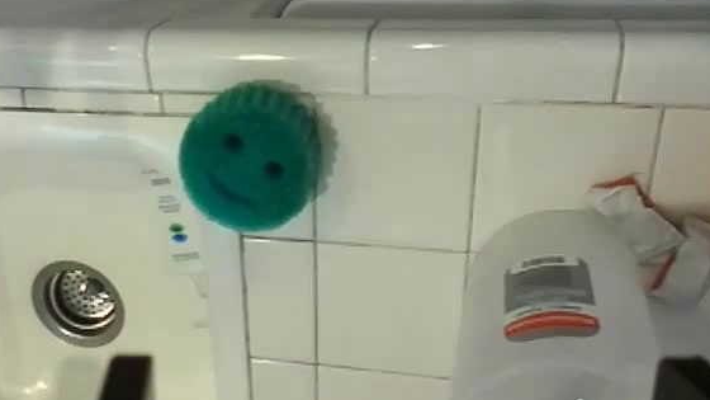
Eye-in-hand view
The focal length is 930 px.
From the image, the width of the green smiling scrubber seen at (249, 150) is estimated at 9.6 cm.
The drain seen at (74, 293) has a depth from the camera of 106.3 cm.
From the drain seen at (74, 293) to the green smiling scrubber seen at (249, 150) it is 48.1 cm.
